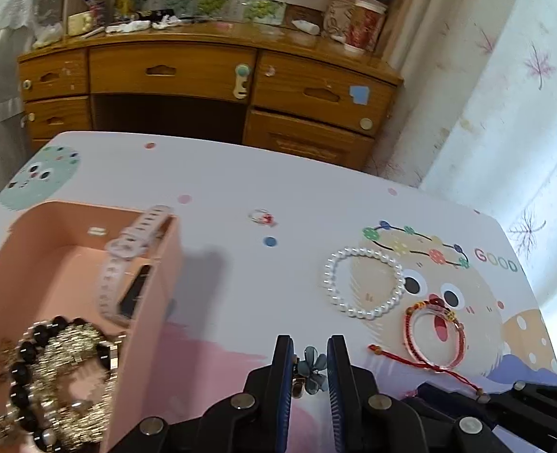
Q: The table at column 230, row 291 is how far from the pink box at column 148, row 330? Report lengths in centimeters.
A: It's about 7 cm.
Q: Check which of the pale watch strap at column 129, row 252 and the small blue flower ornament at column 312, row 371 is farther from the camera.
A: It's the pale watch strap.
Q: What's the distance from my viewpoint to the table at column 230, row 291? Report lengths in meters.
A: 0.20 m or so.
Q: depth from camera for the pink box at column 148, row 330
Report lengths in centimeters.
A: Close to 15 cm.
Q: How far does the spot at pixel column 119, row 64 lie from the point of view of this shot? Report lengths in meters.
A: Estimated at 0.63 m.
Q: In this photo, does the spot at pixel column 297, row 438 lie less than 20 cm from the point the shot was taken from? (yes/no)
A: yes
